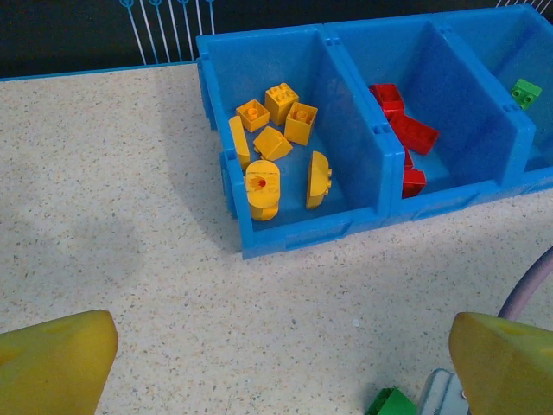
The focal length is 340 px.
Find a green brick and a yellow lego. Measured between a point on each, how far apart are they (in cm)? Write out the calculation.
Green brick: pixel (390, 402), depth ≈ 28.1 cm
Yellow lego: pixel (281, 97), depth ≈ 43.1 cm
Gap in the image plane ≈ 31.9 cm
Depth gap = 43.1 - 28.1 = 15.0 cm
Straight-line distance = sqrt(gap in the image plane^2 + depth gap^2) = sqrt(31.9^2 + 15.0^2) = 35.3 cm
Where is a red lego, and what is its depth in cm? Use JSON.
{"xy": [386, 94], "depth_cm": 47.9}
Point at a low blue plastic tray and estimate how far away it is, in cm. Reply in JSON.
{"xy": [454, 67], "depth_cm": 40.1}
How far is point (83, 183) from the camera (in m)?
0.40
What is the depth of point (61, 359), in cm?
7.2
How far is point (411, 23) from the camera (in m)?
0.42
